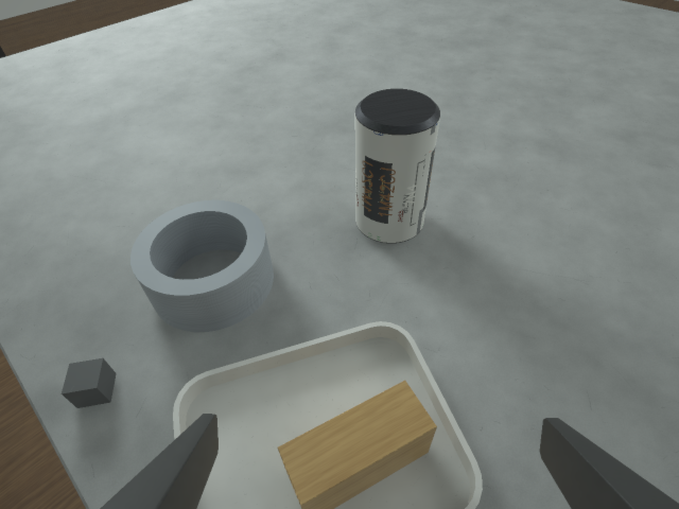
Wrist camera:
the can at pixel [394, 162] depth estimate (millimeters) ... 335
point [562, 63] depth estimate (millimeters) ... 651
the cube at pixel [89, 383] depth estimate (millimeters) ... 293
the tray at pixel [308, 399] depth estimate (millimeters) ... 301
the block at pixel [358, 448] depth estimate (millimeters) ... 237
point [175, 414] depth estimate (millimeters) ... 281
